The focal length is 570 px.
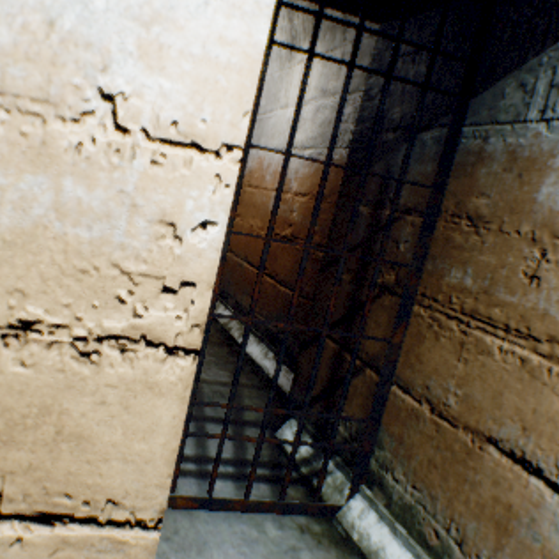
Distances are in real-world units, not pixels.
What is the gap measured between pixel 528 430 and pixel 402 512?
2.09 feet

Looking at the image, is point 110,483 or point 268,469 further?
point 268,469

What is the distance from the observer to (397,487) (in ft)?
7.10

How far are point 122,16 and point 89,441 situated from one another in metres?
0.66

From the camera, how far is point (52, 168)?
792 millimetres

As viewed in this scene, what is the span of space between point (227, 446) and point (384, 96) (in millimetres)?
1722

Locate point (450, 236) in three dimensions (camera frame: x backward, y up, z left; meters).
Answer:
(-2.13, 0.15, -0.59)

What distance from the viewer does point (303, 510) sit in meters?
2.27

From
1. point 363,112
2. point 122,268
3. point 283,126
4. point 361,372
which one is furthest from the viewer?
point 283,126

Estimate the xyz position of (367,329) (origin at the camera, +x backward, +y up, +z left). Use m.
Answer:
(-2.51, -0.22, -0.36)

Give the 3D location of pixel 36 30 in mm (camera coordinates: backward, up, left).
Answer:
(-747, 346, 340)

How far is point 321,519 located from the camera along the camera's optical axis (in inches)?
91.7

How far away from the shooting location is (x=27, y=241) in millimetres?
799

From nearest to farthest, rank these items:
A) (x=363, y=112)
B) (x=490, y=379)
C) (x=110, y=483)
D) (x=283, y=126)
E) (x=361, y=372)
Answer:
(x=110, y=483) < (x=490, y=379) < (x=361, y=372) < (x=363, y=112) < (x=283, y=126)

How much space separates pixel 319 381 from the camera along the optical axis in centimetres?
281

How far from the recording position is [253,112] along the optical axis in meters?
1.89

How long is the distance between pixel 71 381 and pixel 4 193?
0.31 meters

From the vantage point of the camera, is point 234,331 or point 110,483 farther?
point 234,331

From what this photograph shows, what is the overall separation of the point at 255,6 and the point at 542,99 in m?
1.30

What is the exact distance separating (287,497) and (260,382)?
141 centimetres

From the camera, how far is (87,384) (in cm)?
88

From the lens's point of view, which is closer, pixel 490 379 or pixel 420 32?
pixel 490 379

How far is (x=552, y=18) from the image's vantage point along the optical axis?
1867 mm
